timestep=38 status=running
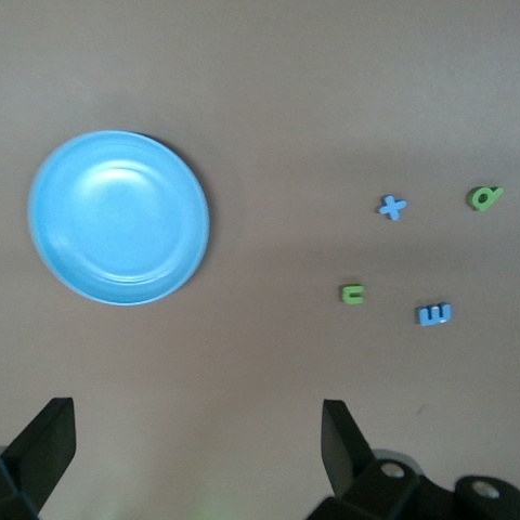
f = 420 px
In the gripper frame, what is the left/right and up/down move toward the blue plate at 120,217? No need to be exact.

Needs 11 cm to the left and 9 cm up to point at the blue plate at 120,217.

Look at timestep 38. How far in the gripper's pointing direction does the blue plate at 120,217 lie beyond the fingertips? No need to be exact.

33 cm ahead.

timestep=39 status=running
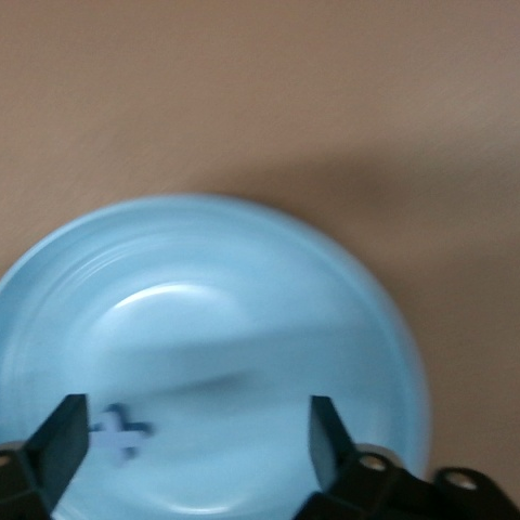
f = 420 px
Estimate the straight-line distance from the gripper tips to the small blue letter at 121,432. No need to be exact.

5 cm, roughly.

